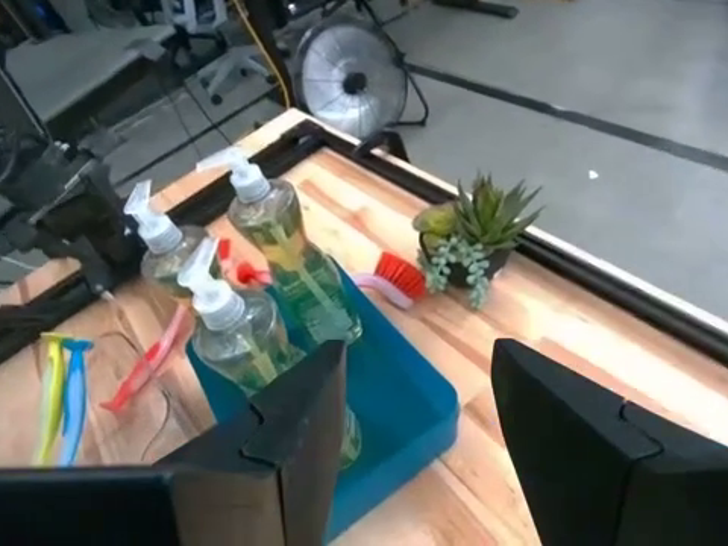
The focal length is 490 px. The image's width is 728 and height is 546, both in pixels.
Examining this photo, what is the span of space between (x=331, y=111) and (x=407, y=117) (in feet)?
1.511

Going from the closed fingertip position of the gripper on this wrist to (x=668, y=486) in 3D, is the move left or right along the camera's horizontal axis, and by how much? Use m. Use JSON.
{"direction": "right", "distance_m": 0.018}

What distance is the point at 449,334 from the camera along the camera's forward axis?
0.513m

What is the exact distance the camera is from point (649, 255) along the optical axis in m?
1.520

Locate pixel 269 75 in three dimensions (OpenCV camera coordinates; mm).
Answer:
(-613, -1287, 3189)

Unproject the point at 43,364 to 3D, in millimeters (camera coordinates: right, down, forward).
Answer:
(-436, 125, 674)

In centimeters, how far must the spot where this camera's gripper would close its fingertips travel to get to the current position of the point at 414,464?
33.4

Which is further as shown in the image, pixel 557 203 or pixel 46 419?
pixel 557 203

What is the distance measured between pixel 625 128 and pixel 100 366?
6.775ft

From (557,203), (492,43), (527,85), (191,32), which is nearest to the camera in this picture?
(557,203)

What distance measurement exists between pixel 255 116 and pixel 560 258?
110.44 inches

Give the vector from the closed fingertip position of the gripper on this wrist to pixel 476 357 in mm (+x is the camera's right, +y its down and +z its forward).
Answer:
(99, 66, 377)

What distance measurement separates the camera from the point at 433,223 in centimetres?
52.3

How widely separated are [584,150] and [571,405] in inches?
83.76

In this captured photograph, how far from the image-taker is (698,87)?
6.572 feet

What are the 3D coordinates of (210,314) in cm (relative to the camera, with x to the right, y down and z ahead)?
(-9.7, 2.6, 31.2)

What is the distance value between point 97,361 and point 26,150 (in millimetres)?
287

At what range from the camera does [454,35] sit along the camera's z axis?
298.4 cm

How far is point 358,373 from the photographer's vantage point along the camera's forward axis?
0.514 meters

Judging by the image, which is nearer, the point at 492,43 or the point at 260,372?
the point at 260,372

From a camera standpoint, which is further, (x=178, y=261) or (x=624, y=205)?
(x=624, y=205)

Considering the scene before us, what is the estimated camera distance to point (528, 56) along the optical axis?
256.5 cm

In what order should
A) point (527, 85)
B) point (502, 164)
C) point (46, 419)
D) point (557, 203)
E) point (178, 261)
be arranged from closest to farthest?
point (178, 261) → point (46, 419) → point (557, 203) → point (502, 164) → point (527, 85)

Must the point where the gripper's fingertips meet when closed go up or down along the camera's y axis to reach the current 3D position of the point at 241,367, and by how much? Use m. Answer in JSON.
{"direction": "down", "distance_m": 0.044}

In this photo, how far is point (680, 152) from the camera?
1.782 m

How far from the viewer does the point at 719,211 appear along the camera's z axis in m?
1.555

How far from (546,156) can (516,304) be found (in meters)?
1.668
